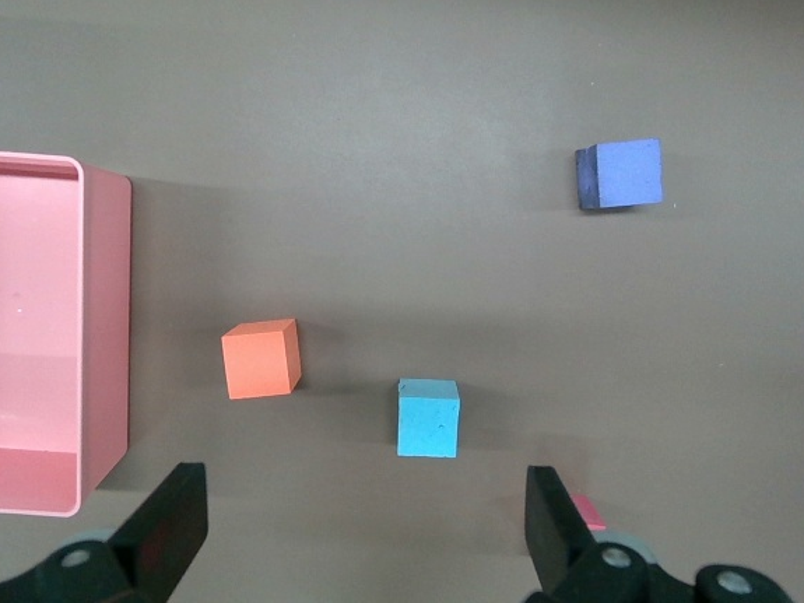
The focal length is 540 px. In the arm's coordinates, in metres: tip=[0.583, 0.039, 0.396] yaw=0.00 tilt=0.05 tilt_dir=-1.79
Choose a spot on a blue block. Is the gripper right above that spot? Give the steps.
Blue block: pixel (428, 400)
Going straight down, the gripper lands at: (397, 280)
Offset right in the image ≈ 0.029 m
Offset up in the image ≈ -0.107 m
Image right, in the arm's axes = (cos(yaw), sin(yaw)) = (cos(0.00), sin(0.00)) = (1.000, 0.000)
Image up, in the arm's axes = (-sin(yaw), cos(yaw)) = (0.000, 1.000)
Move = offset right * image right + offset up * image up = 0.029 * (1.000, 0.000) + (-0.107) * (0.000, 1.000) = (0.029, -0.107) m
Goal = tip + move = (0.583, 0.039) + (0.029, -0.107) = (0.612, -0.068) m
Length of the move = sqrt(0.029^2 + (-0.107)^2) = 0.111 m
Lined up (within 0.02 m)? 0.111 >= 0.02, so no
